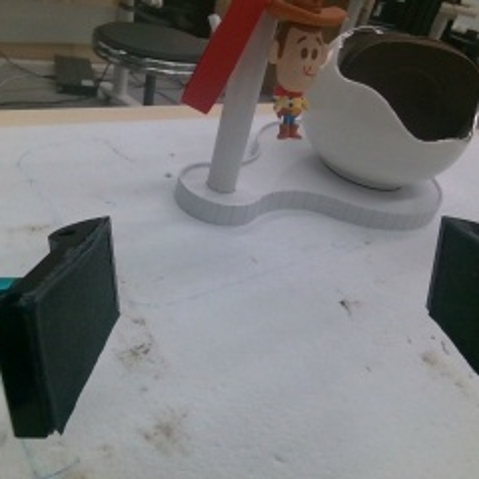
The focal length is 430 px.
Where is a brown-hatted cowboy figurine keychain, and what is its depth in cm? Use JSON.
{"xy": [298, 48], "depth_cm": 21.8}
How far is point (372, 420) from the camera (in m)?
0.188
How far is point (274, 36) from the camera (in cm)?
23.1
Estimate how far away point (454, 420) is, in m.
0.198
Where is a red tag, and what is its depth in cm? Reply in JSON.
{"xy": [228, 42], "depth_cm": 21.9}
